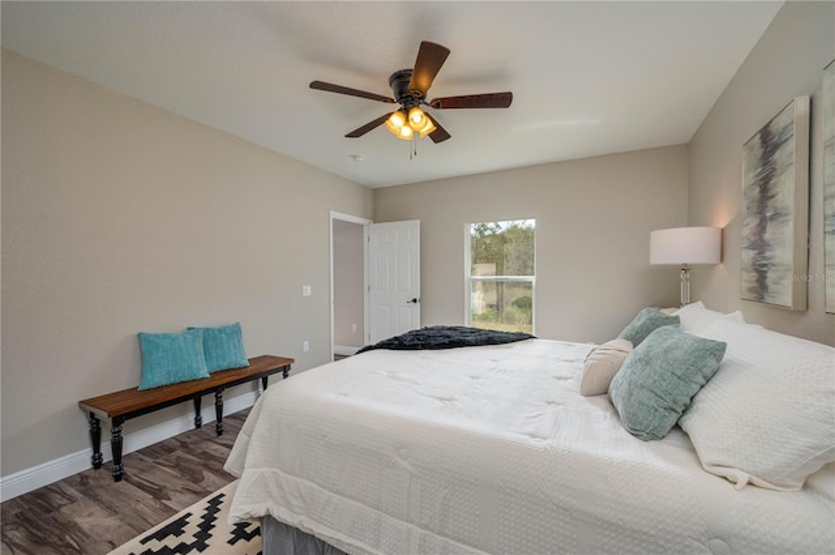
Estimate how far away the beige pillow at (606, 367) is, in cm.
153.5
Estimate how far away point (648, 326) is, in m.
2.023
